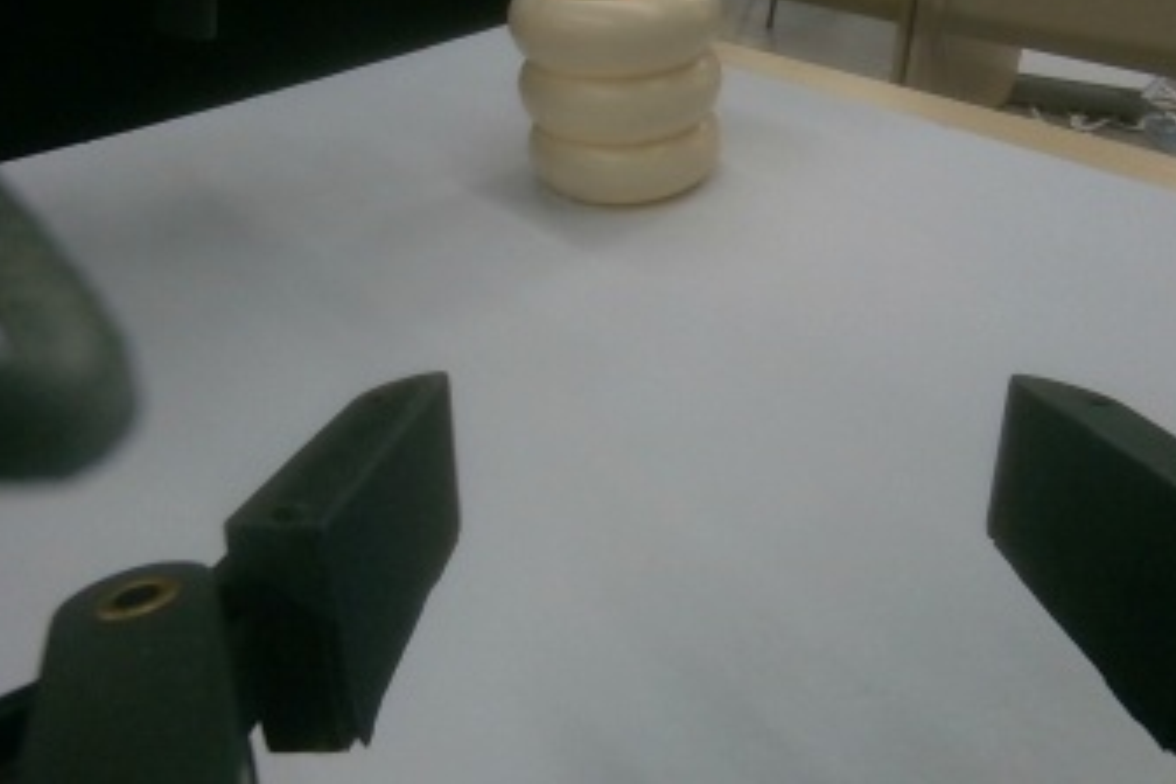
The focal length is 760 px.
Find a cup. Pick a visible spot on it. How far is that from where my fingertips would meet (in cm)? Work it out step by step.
Where the fingertips would meet: at (713, 408), depth ~ 11.2 cm
Cup: at (621, 71), depth ~ 34.5 cm
Ahead = object depth - fingertip depth = 34.5 - 11.2 = 23.3 cm
Right of the fingertips ~ -2.3 cm
Down from the fingertips ~ -13.9 cm
Distance = sqrt(ahead**2 + right**2 + down**2) = sqrt(23.3**2 + (-2.3)**2 + (-13.9)**2) = 27.2 cm
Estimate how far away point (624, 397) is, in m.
0.28
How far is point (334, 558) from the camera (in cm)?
6.8
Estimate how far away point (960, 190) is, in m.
0.39
